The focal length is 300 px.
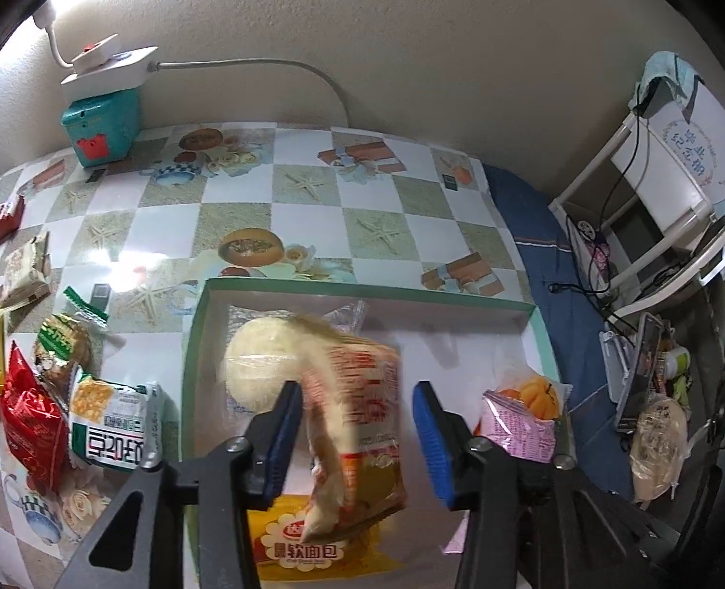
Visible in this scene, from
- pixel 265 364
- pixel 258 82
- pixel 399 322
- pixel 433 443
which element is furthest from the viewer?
pixel 258 82

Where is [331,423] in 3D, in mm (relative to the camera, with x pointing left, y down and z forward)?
(10, 43, 92)

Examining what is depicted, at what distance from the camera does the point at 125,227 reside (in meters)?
0.193

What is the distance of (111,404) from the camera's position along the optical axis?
11.4cm

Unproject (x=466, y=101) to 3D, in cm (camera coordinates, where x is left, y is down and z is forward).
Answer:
(-14.4, -26.8, 32.8)

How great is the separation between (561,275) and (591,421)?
205 mm

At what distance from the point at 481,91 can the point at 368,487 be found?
17.53 inches

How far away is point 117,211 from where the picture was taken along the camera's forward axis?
19.6 centimetres

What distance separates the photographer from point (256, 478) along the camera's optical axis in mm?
61

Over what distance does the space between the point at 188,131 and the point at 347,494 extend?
376 millimetres

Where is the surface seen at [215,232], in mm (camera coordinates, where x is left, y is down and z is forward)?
(120, -52, 218)

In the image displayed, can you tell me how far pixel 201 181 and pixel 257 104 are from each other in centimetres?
13.0

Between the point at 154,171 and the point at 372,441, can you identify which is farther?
the point at 154,171

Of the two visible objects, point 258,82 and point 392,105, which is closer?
point 258,82

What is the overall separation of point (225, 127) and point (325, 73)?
0.131 m

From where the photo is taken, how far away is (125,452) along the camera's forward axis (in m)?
0.106

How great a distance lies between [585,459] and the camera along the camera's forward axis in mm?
222

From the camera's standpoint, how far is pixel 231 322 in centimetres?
16.3

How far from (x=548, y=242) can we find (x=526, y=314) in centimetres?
19.4

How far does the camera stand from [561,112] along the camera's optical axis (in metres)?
0.338

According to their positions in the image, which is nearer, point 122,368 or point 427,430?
point 427,430

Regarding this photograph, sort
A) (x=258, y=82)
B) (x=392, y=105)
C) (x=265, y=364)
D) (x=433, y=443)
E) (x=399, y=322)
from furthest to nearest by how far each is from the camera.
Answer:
(x=392, y=105) > (x=258, y=82) > (x=399, y=322) > (x=265, y=364) > (x=433, y=443)

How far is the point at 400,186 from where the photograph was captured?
312mm
